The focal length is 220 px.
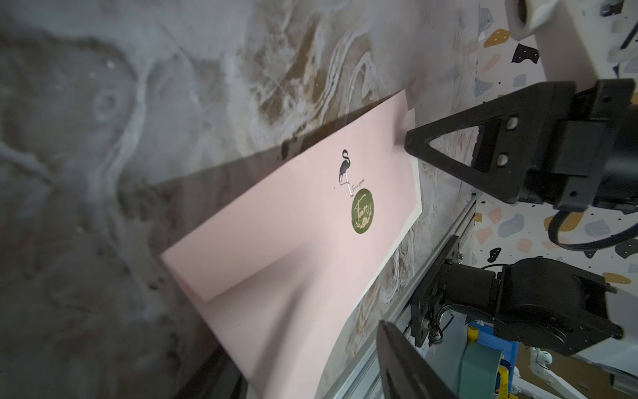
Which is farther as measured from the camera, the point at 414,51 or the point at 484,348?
the point at 484,348

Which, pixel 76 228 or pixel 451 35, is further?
pixel 451 35

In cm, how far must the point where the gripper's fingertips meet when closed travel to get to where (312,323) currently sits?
4.0

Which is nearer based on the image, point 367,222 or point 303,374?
point 303,374

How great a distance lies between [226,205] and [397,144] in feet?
0.530

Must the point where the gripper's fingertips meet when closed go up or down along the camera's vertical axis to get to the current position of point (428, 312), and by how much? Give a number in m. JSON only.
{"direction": "down", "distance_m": 0.074}

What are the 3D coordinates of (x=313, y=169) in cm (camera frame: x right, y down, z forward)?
(-0.1, -2.0, 12.5)

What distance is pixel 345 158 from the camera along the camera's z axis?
0.144m

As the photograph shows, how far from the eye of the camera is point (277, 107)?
0.345 feet

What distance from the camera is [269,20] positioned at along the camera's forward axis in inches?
3.88

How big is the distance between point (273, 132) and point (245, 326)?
0.081m

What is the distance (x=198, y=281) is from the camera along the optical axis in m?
0.085

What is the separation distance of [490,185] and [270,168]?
5.66 inches

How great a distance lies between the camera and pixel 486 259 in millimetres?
582

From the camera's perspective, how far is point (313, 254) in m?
0.130

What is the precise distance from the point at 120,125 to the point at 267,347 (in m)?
0.097

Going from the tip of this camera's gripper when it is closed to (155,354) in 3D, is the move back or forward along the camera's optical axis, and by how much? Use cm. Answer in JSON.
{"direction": "back", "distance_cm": 1.8}

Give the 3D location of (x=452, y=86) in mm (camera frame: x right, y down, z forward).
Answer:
(193, -158, 313)

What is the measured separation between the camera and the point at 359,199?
16.0 cm

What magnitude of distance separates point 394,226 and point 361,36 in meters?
0.144

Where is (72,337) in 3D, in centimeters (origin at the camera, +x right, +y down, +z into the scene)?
(-6.8, 3.4, 6.2)

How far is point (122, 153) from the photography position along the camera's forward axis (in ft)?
0.220

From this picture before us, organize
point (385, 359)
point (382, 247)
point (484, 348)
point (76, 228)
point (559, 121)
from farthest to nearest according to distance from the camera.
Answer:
point (484, 348) > point (382, 247) > point (559, 121) > point (385, 359) > point (76, 228)

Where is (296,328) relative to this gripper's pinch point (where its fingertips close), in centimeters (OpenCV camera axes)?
(-1.0, 1.0, 2.5)

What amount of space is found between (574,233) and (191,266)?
27.78 inches

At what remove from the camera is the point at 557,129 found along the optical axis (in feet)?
0.417

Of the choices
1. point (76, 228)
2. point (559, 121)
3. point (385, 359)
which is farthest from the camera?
point (559, 121)
